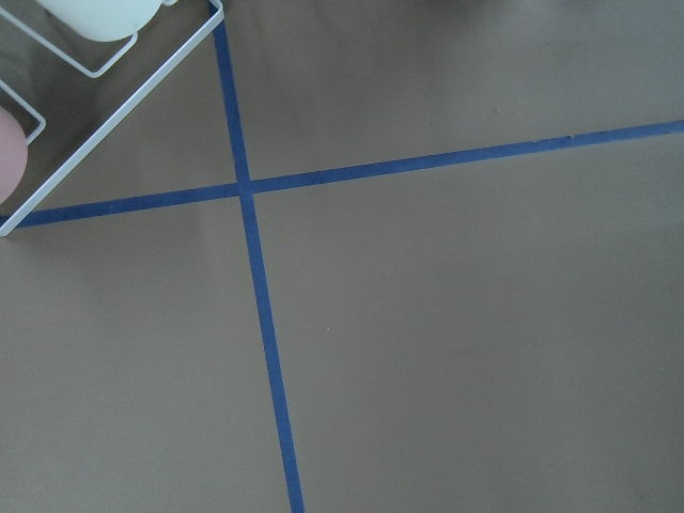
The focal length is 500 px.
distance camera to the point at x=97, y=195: 14.2 inches.
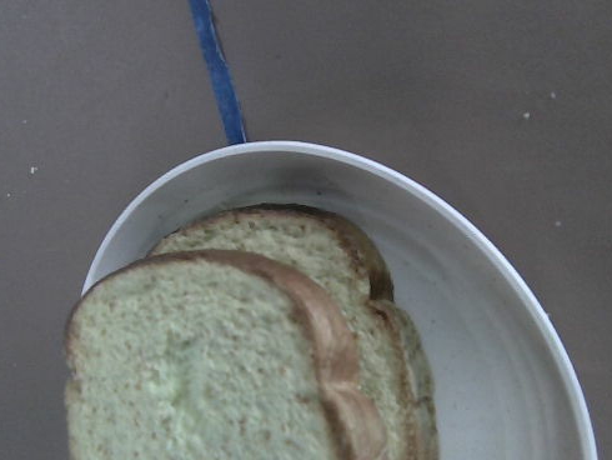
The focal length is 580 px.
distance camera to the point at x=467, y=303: 7.3 inches.
